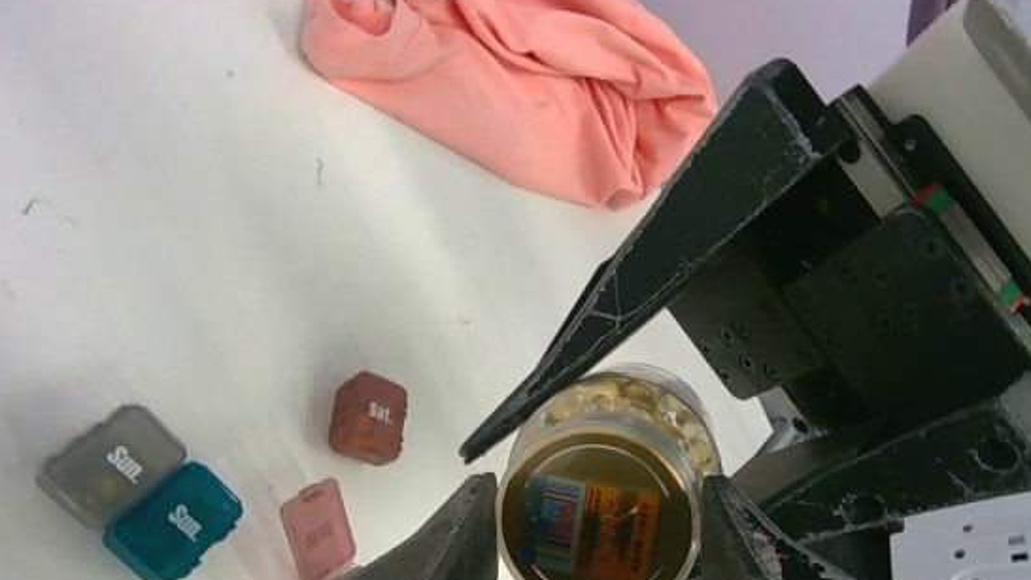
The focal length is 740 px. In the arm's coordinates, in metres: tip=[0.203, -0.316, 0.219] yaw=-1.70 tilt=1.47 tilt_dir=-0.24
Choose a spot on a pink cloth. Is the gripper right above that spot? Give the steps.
Pink cloth: at (507, 48)
Spot straight below the gripper: (600, 490)
Error right in the picture ~ 0.083 m, ignoring height (the point only appears left of the landing spot because of the viewpoint)
Error up in the picture ~ 0.398 m
Picture right, in the arm's axes = (cos(yaw), sin(yaw)) = (cos(-1.70), sin(-1.70)) = (-0.129, -0.992)
Picture up, in the arm's axes = (-sin(yaw), cos(yaw)) = (0.992, -0.129)
Move = error right * picture right + error up * picture up = 0.083 * (-0.129, -0.992) + 0.398 * (0.992, -0.129) = (0.384, -0.134) m
New position = tip + move = (0.203, -0.316) + (0.384, -0.134) = (0.587, -0.450) m
Distance to move = sqrt(0.384**2 + (-0.134)**2) = 0.407 m
Lined up (within 0.02 m)? 0.407 >= 0.02, so no
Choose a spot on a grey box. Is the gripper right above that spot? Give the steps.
Grey box: at (116, 463)
Spot straight below the gripper: (600, 490)
Error right in the picture ~ -0.043 m
Error up in the picture ~ 0.048 m
Picture right, in the arm's axes = (cos(yaw), sin(yaw)) = (cos(-1.70), sin(-1.70)) = (-0.129, -0.992)
Picture up, in the arm's axes = (-sin(yaw), cos(yaw)) = (0.992, -0.129)
Move = error right * picture right + error up * picture up = -0.043 * (-0.129, -0.992) + 0.048 * (0.992, -0.129) = (0.053, 0.036) m
New position = tip + move = (0.203, -0.316) + (0.053, 0.036) = (0.256, -0.280) m
Distance to move = sqrt(0.053**2 + 0.036**2) = 0.064 m
Lined up (within 0.02 m)? 0.064 >= 0.02, so no
